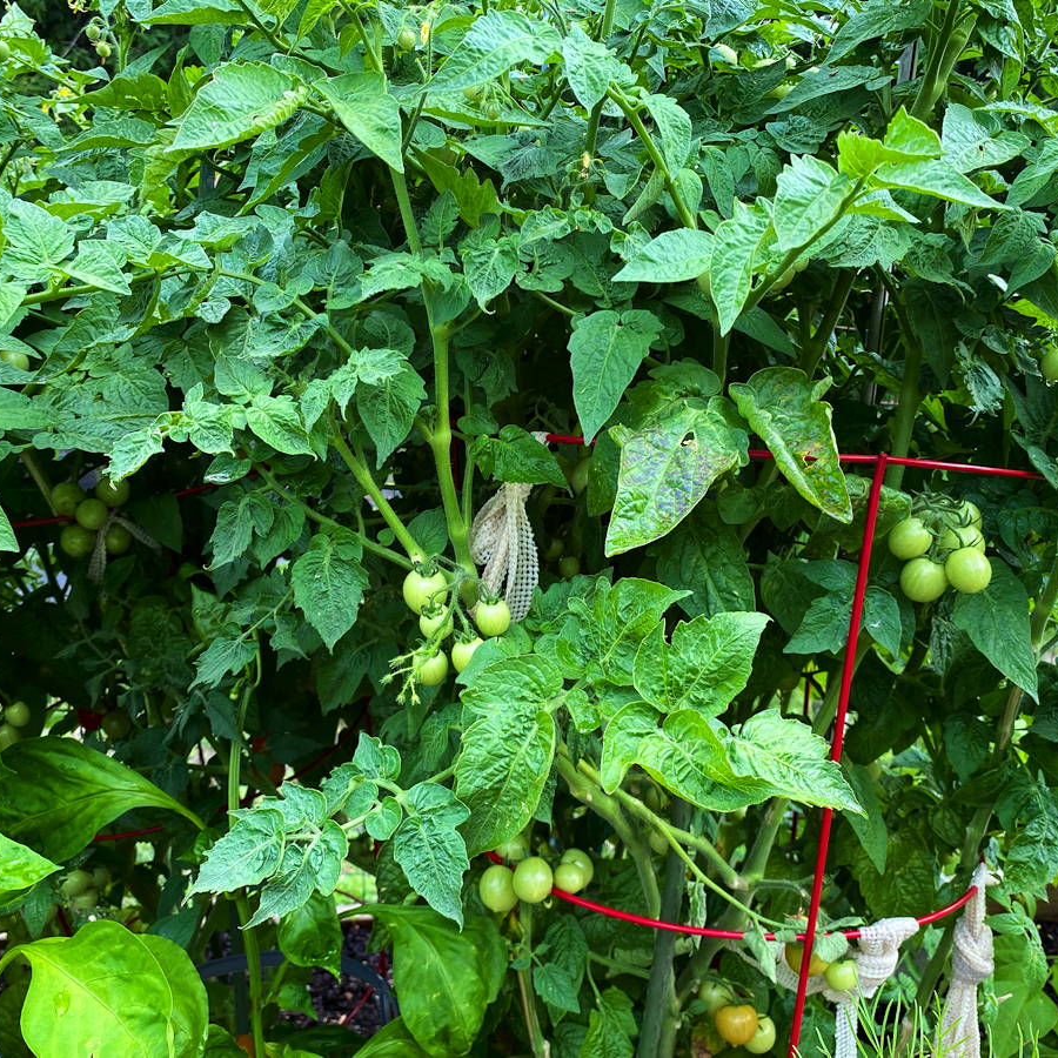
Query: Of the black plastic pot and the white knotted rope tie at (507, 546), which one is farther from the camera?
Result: the black plastic pot
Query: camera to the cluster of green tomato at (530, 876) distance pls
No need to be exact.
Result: 1.3 m
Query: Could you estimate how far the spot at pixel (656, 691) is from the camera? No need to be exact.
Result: 1.1 m
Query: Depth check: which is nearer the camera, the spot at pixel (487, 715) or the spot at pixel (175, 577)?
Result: the spot at pixel (487, 715)
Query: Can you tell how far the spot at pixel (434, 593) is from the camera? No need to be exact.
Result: 1.2 m
